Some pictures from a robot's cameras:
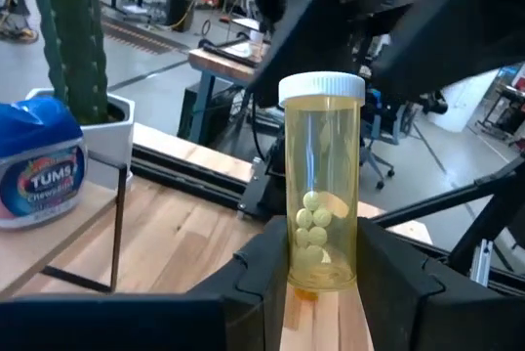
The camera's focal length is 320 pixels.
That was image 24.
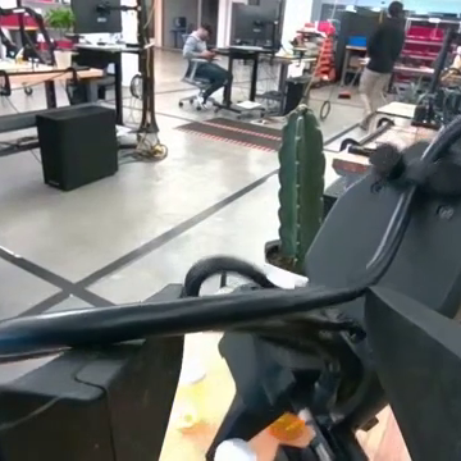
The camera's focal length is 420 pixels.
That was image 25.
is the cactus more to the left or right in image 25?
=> right
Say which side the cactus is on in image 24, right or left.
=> left
